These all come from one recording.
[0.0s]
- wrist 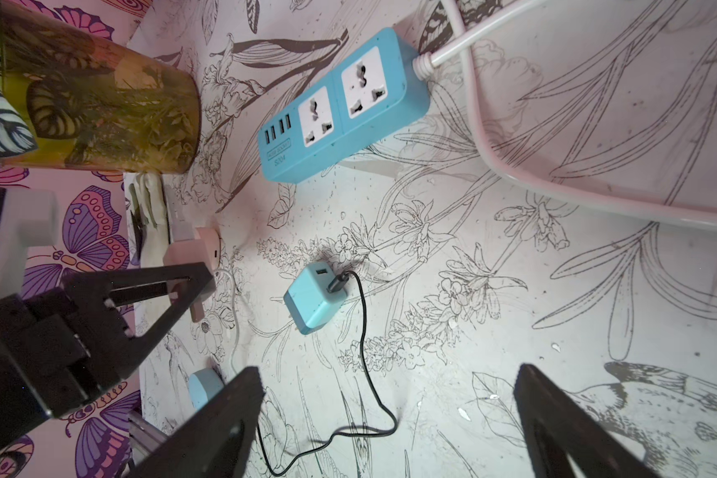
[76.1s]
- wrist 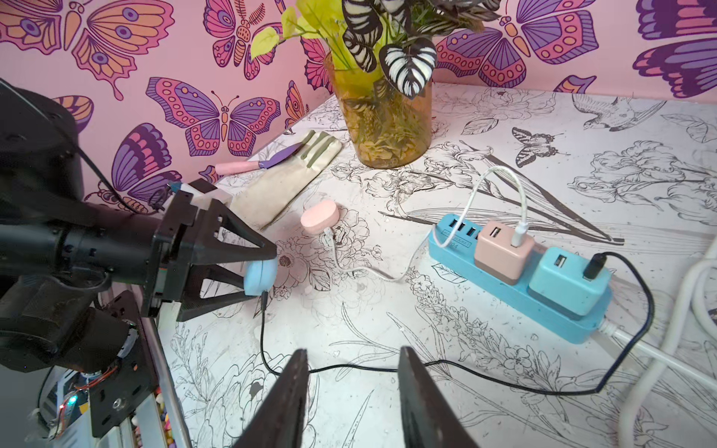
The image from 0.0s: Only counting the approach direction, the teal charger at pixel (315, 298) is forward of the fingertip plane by 117 millimetres.
